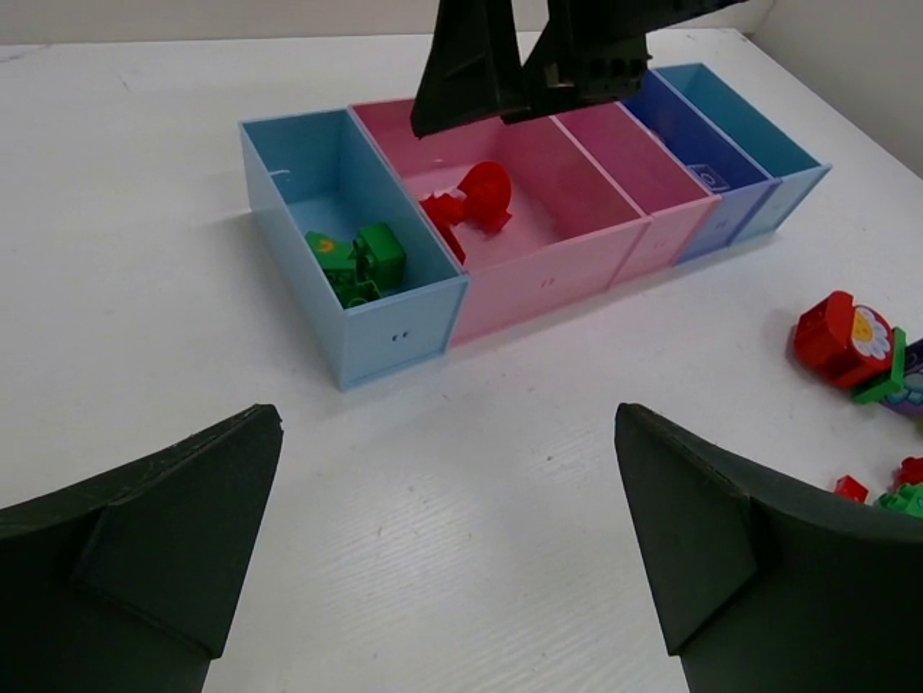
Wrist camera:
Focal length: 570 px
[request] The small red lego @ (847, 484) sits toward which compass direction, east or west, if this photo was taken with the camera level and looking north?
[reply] East
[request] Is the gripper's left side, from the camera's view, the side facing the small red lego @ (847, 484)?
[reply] No
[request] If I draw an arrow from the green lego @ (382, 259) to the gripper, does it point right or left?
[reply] Right
